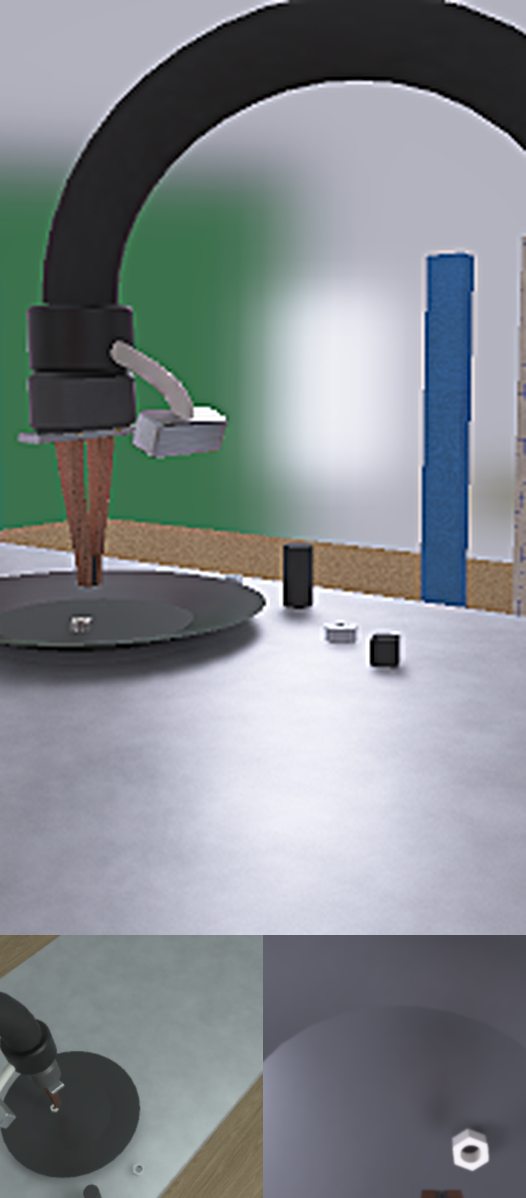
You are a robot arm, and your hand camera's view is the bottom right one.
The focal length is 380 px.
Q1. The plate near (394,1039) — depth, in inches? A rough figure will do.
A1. The distance from the camera to the plate near (394,1039) is 5 inches.

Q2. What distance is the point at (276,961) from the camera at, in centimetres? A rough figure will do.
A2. The estimated depth of the point at (276,961) from the camera is 12 centimetres.

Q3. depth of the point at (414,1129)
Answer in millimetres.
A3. Seen from the camera, the point at (414,1129) lies at a depth of 147 millimetres.

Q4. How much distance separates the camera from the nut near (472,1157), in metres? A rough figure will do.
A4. The camera sees the nut near (472,1157) at a depth of 0.15 metres.

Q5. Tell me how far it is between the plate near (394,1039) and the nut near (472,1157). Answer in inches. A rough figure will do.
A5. The distance of the plate near (394,1039) from the nut near (472,1157) is about 2 inches.

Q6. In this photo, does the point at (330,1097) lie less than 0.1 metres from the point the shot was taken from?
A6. no

